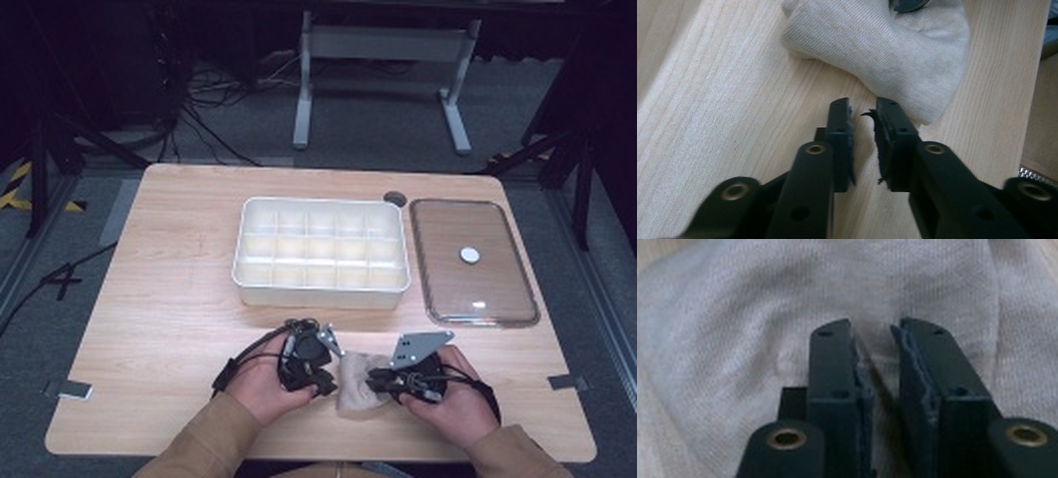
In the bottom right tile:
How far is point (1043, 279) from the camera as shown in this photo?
107mm

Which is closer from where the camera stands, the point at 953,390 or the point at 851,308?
the point at 953,390

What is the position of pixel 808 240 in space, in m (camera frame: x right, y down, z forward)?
(-0.008, -0.022, 0.090)

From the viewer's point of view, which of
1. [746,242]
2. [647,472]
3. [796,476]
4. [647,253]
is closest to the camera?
[796,476]

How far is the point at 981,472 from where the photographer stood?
0.234 feet

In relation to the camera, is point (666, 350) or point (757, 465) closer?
point (757, 465)

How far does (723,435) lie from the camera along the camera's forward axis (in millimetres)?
93

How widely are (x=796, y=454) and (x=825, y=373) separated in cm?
1.7

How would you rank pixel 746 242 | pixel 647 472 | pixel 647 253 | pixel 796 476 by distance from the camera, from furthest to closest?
pixel 647 253 → pixel 647 472 → pixel 746 242 → pixel 796 476

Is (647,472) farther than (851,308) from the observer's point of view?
Yes

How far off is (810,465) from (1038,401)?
0.197 ft

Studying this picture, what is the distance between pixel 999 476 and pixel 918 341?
0.029m

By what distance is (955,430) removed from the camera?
71mm

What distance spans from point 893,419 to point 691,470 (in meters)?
0.052

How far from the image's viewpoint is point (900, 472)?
0.306 feet

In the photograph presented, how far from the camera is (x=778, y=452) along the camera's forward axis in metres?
0.062

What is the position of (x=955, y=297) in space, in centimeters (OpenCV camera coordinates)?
(2.1, -1.2, 9.5)

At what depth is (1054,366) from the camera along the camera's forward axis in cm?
10.2

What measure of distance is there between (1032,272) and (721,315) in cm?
6.7

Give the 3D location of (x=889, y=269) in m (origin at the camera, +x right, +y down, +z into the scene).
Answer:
(0.008, -0.017, 0.091)

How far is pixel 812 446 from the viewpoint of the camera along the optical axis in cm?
6.3

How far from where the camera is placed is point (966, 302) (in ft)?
0.312

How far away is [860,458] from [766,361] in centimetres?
2.9
